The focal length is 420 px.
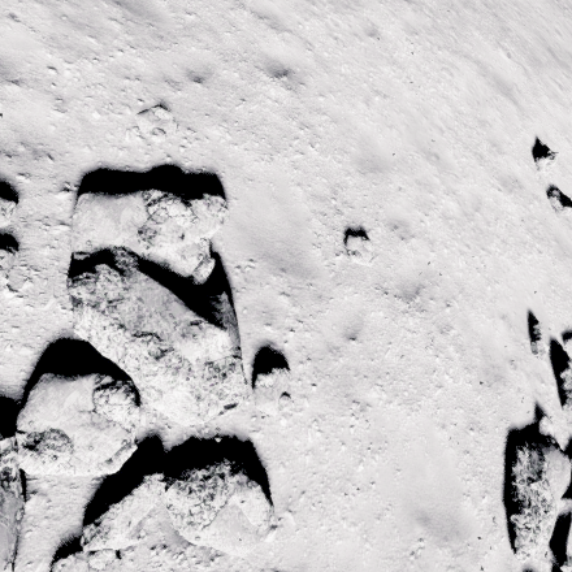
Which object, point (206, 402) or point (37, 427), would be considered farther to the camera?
point (206, 402)

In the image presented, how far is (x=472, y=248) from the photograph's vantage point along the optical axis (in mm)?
7766

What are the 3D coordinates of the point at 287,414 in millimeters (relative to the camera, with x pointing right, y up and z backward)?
(39, -1466, -5102)

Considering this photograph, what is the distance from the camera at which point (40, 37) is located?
4.61 metres

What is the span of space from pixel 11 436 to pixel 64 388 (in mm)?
486

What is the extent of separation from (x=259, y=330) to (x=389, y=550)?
3.07m

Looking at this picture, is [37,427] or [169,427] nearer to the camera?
[37,427]

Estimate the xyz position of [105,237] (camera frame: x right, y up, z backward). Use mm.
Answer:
(-1775, 506, -4192)

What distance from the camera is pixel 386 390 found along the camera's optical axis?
595cm

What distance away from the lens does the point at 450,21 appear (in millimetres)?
9481

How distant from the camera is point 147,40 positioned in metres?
5.28

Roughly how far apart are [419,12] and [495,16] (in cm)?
364

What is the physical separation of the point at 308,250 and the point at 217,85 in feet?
8.80

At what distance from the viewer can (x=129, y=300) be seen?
13.3 feet

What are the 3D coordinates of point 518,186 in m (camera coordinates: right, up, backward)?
(5.38, 2.32, -9.15)

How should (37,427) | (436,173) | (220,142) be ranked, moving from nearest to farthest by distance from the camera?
(37,427) → (220,142) → (436,173)

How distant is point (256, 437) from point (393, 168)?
16.2 feet

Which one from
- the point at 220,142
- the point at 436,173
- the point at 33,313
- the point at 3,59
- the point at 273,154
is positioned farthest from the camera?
the point at 436,173

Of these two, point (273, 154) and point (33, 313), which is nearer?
point (33, 313)

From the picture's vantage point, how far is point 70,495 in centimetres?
390

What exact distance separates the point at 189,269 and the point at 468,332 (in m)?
5.01

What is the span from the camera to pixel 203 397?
4.25 metres

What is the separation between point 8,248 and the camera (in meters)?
3.95
